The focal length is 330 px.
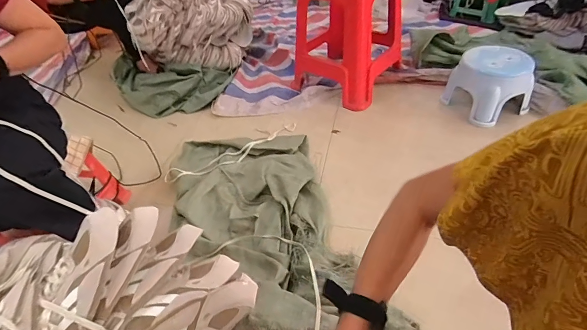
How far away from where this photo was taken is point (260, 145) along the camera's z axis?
1.221m

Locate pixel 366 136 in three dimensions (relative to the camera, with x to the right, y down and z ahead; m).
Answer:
(0.282, -0.108, 1.275)

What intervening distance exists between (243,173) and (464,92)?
92.3cm

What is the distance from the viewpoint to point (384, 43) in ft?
5.430

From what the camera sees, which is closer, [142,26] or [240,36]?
[142,26]

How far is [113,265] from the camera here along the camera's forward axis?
1.517 feet

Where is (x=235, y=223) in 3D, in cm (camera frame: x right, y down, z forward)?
(-16.5, 16.5, 94.0)

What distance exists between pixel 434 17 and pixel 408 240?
81.48 inches

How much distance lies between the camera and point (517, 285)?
292mm

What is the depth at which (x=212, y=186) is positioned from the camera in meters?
1.050

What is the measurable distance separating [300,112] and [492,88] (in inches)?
28.67

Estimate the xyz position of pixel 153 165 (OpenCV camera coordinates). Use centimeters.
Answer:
(-55.1, 0.1, 130.6)

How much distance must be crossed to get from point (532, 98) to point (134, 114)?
1.674m

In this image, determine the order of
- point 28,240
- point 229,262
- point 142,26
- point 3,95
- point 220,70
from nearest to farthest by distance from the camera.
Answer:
point 229,262 → point 28,240 → point 3,95 → point 142,26 → point 220,70

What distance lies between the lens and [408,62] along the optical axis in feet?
5.542

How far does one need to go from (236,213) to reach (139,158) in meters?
0.564

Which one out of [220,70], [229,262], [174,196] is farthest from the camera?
[220,70]

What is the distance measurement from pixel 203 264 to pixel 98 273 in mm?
149

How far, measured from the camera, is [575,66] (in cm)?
125.6

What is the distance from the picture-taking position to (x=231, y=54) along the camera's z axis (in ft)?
5.578

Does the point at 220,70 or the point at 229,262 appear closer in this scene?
the point at 229,262

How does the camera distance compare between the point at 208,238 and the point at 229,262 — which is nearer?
the point at 229,262

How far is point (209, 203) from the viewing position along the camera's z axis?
39.69 inches
